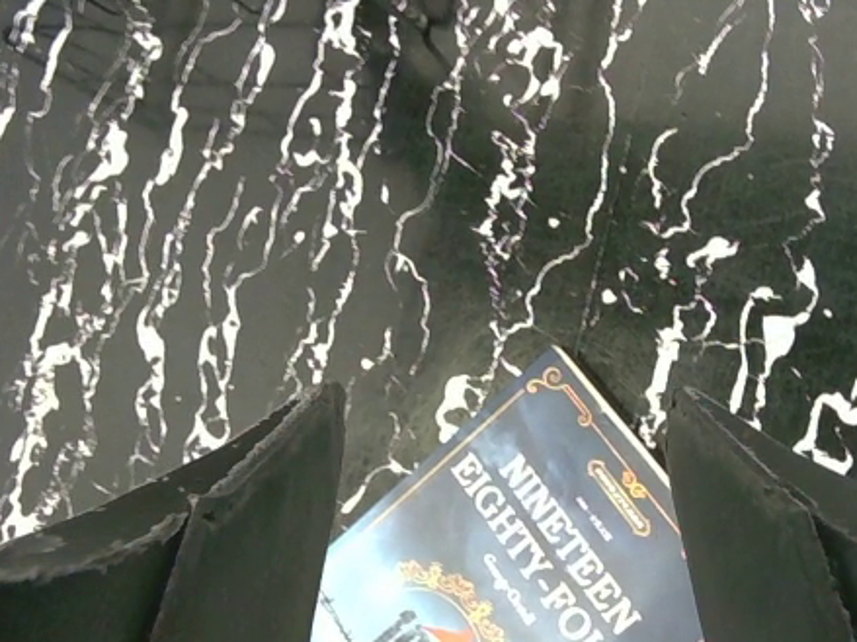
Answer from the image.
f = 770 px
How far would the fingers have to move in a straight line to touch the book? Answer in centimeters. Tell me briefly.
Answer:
Close to 22.6 cm.
